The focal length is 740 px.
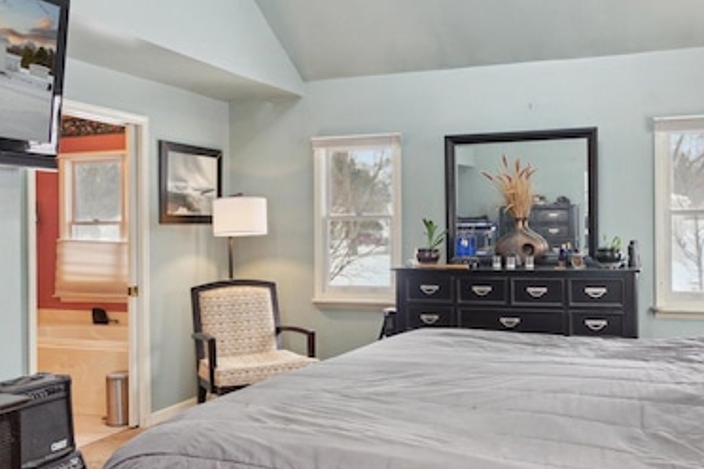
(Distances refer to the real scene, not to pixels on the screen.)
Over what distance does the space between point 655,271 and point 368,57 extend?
8.43 ft

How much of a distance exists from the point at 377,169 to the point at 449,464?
14.4 feet

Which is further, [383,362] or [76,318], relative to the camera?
[76,318]

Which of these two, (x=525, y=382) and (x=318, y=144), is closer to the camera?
(x=525, y=382)

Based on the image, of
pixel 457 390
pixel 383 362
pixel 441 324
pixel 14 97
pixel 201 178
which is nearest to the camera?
pixel 457 390

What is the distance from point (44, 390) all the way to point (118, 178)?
3.28 meters

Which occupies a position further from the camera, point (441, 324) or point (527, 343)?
point (441, 324)

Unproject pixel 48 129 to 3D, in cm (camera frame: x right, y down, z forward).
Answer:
(-140, -48, 349)

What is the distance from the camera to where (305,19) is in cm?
537

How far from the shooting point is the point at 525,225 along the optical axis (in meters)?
5.02

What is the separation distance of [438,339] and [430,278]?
1.74m

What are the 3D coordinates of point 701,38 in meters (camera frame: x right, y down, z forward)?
(2.29, -1.28, 4.87)

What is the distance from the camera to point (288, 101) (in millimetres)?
5999

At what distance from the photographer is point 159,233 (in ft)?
17.4

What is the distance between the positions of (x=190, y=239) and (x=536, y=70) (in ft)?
9.27

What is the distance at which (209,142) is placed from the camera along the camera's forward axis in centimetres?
589

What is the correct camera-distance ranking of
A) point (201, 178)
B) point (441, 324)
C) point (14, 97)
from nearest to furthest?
1. point (14, 97)
2. point (441, 324)
3. point (201, 178)

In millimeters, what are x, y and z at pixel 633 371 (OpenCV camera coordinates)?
(932, 455, 2403)

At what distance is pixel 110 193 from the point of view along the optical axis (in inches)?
246

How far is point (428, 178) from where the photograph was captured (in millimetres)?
5566

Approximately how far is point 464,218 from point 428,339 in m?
2.31

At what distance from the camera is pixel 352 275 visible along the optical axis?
582cm

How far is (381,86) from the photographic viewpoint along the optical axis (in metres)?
5.75
